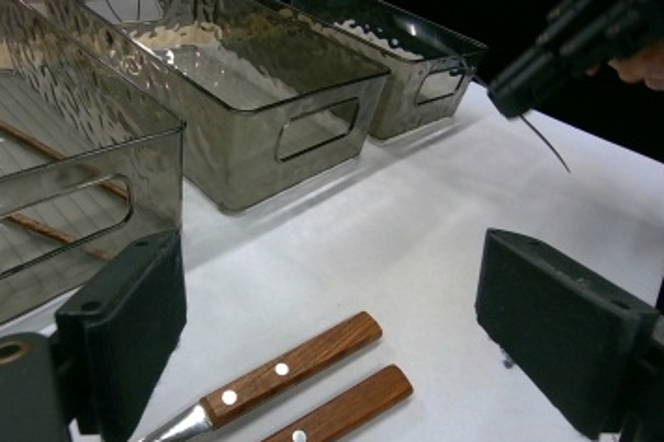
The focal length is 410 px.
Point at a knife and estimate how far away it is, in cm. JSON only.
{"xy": [331, 345], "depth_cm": 19.7}
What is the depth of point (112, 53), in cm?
28.7
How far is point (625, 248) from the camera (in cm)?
32.4
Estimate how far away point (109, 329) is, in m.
0.062
